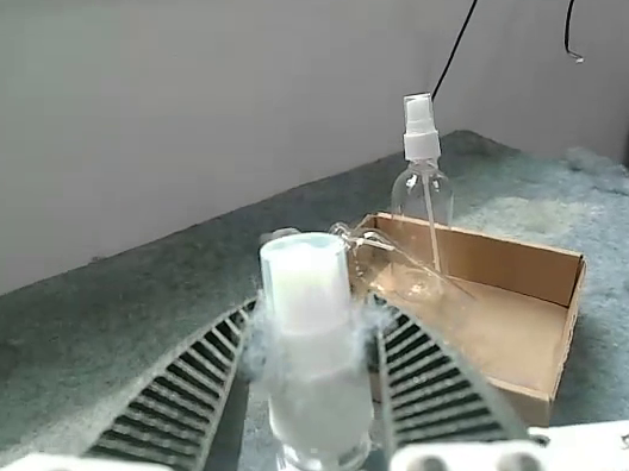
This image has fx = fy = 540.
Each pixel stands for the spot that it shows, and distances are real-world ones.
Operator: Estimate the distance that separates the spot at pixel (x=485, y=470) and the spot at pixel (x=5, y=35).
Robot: about 42.7 cm
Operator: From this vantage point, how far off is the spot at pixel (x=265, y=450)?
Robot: about 29.9 cm
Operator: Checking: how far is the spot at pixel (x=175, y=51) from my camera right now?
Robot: about 47.0 cm
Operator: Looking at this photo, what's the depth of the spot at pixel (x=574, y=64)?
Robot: about 100.6 cm
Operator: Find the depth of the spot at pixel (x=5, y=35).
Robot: about 37.8 cm
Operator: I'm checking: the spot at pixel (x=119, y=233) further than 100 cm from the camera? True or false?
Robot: false
